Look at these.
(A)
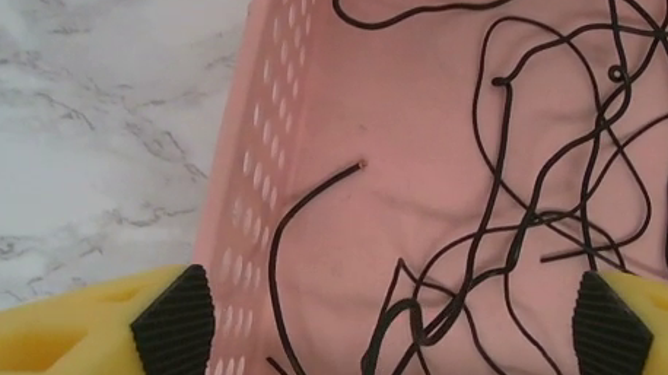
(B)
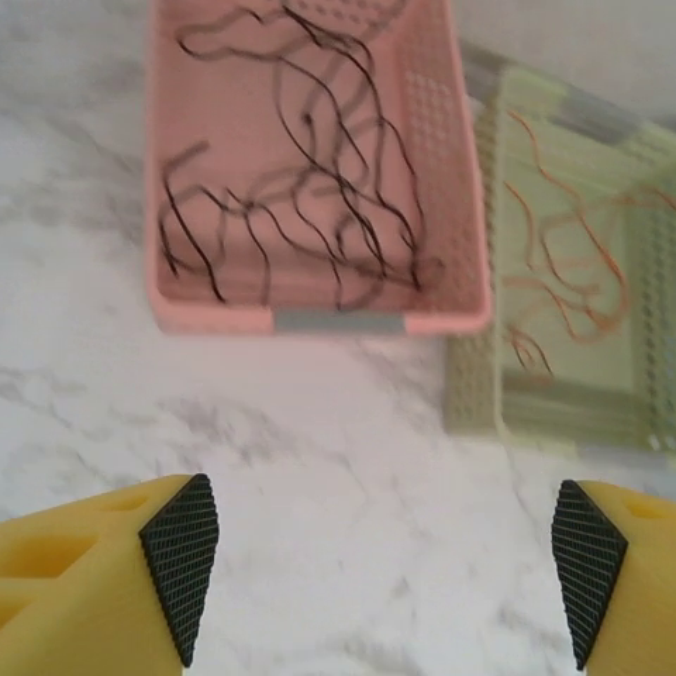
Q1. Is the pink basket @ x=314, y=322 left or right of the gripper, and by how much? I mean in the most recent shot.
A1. Estimate: 42 mm left.

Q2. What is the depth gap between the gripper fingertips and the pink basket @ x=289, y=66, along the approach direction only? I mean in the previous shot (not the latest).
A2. About 123 mm, forward only.

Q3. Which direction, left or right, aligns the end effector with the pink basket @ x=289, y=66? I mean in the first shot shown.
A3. The answer is left.

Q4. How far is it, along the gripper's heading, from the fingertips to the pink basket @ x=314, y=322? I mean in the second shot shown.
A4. 207 mm along the approach axis.

